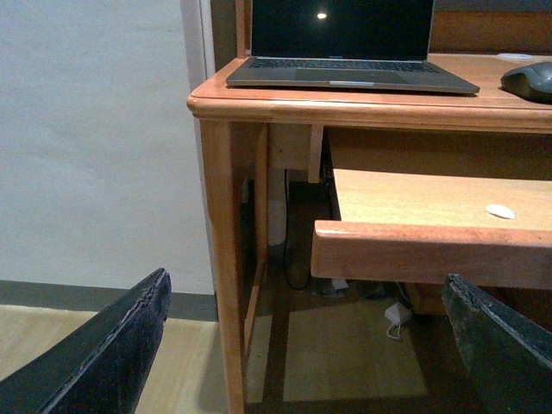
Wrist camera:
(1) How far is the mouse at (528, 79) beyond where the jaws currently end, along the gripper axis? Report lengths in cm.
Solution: about 33.6 cm
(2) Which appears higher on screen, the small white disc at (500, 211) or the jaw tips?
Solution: the small white disc at (500, 211)
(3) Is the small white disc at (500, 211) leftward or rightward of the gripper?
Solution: right
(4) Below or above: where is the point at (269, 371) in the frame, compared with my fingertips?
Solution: below
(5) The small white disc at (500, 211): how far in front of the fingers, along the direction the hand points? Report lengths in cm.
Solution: about 21.0 cm
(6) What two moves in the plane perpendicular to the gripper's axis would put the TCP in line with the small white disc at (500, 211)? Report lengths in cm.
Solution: right 21.1 cm / down 9.7 cm
